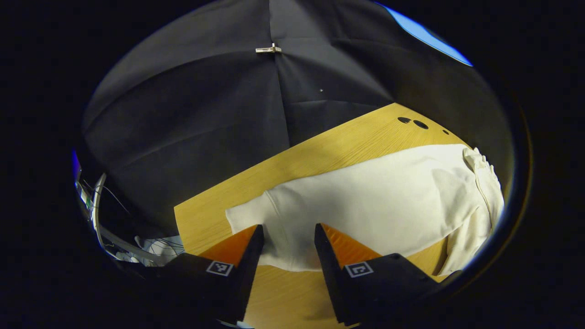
the spot at (238,267) depth (metres) ... 0.063
estimated depth of the spot at (213,248) (metres) ... 0.077
the spot at (206,259) camera range (metres) ... 0.059
est. distance the spot at (238,267) to the spot at (206,259) (metres) ... 0.020
